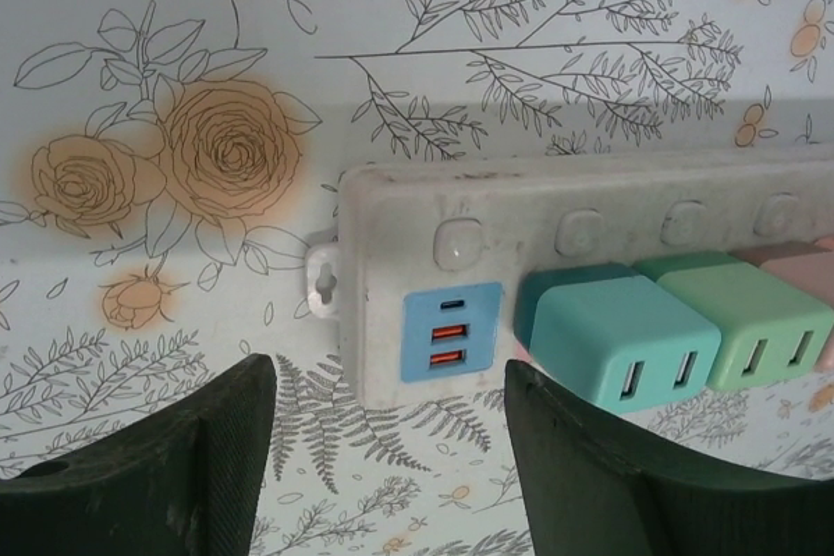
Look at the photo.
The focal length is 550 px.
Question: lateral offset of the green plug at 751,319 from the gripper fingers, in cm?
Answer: right 10.5 centimetres

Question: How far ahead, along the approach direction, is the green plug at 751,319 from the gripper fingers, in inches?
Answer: around 0.6 inches

